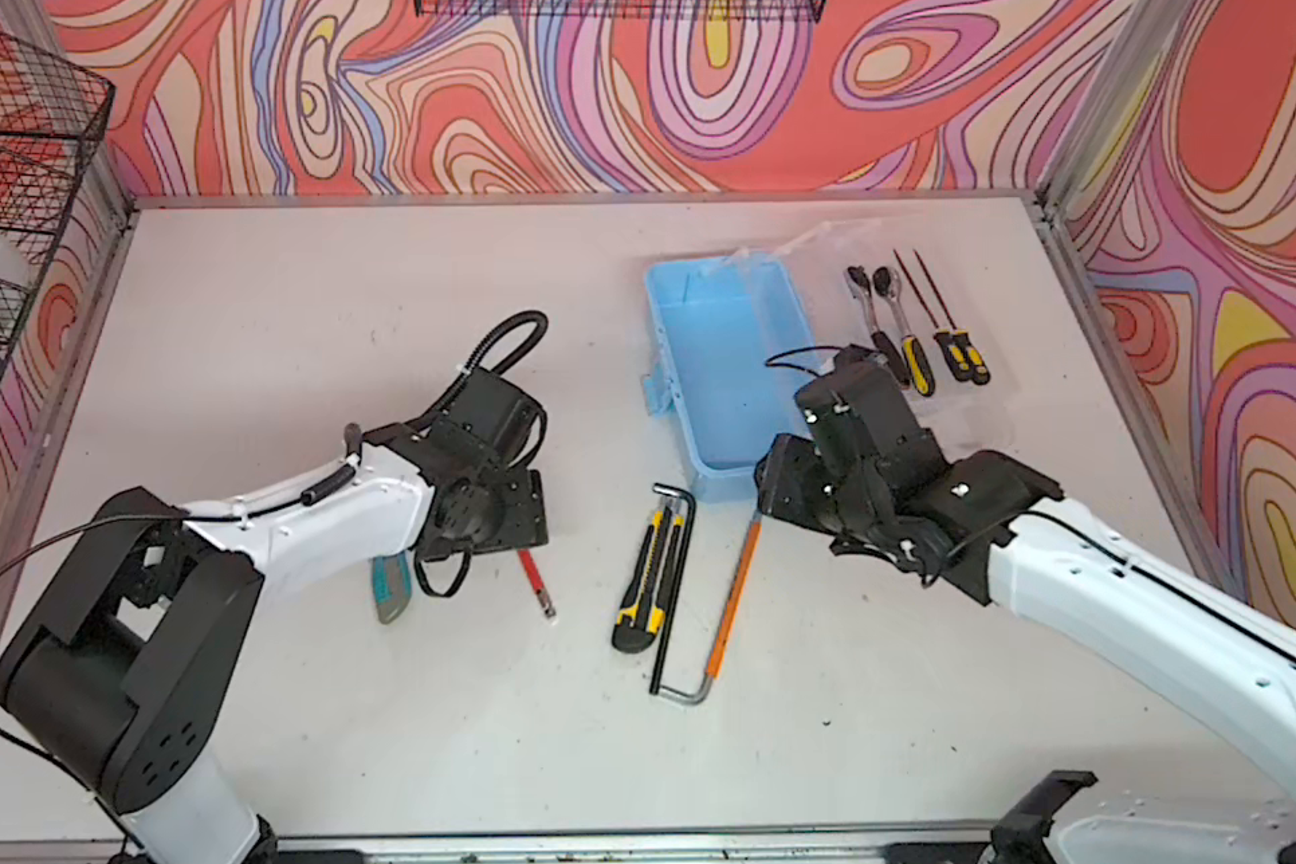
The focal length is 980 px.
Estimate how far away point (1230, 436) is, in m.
0.966
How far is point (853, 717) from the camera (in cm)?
85.1
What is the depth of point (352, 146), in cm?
121.7
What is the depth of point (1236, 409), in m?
0.962
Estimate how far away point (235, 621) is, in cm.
47.2
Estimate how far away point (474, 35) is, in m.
1.109
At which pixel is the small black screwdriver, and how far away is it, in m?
(965, 344), 0.959 m
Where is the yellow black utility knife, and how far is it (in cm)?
(643, 611), 88.8 cm
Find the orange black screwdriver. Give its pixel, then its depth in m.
(951, 353), 0.947 m
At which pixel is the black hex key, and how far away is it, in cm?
(687, 531), 94.7 cm
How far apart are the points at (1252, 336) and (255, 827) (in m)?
0.961
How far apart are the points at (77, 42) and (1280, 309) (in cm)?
123.6
